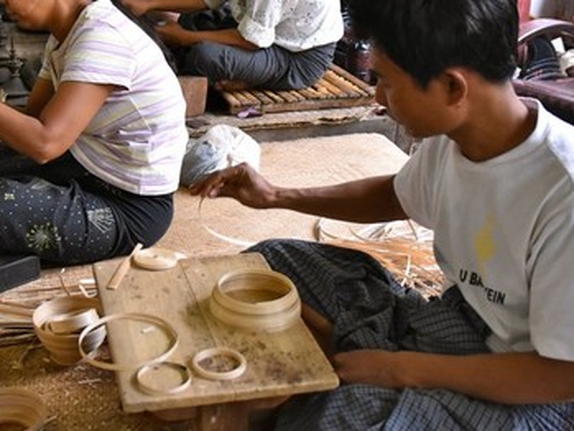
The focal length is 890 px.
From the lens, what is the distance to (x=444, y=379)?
1.90m

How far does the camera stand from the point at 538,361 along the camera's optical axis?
71.4 inches

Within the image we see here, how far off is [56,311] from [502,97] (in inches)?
54.9

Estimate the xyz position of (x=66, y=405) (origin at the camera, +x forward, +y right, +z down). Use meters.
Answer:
(2.36, -0.58, 0.50)

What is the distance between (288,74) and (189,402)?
3191mm

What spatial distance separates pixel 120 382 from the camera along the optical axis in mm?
1817

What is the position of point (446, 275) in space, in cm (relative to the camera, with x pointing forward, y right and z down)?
(222, 39, 15)

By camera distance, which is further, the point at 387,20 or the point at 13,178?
the point at 13,178

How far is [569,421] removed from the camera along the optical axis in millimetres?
1991

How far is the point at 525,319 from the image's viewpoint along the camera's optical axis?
194 centimetres

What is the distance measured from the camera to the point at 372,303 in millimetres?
2266

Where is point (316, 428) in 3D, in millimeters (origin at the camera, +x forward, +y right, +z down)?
(1894, 62, 451)

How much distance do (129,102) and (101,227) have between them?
0.43m

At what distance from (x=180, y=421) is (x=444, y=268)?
78 cm

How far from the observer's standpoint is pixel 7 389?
2.24 m

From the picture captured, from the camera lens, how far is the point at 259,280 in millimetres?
2162

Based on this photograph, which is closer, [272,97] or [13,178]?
[13,178]

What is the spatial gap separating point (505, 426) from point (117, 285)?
97cm

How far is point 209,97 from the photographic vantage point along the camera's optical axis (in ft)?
15.6

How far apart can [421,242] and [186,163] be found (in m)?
1.06

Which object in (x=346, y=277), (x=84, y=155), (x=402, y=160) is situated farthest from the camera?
(x=402, y=160)

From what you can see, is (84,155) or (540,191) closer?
(540,191)

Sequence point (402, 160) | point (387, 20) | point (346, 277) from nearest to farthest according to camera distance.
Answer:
point (387, 20) → point (346, 277) → point (402, 160)
